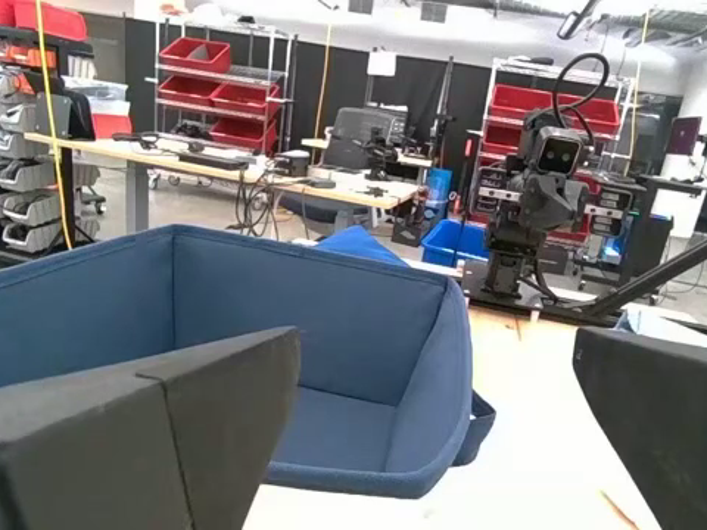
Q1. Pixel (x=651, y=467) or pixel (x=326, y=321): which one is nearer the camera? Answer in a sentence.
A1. Out of pixel (x=651, y=467) and pixel (x=326, y=321), closest to the camera is pixel (x=651, y=467).

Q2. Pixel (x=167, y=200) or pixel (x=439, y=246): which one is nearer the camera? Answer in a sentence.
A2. Out of pixel (x=167, y=200) and pixel (x=439, y=246), closest to the camera is pixel (x=439, y=246).

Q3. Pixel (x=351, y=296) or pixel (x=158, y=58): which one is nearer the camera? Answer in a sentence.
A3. Out of pixel (x=351, y=296) and pixel (x=158, y=58), closest to the camera is pixel (x=351, y=296).

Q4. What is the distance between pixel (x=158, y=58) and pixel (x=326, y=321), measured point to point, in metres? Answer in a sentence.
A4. The vector from pixel (x=158, y=58) to pixel (x=326, y=321) has a length of 4.34m.

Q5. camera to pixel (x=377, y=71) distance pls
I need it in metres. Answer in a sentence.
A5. The distance from the camera to pixel (x=377, y=71) is 3.92m.

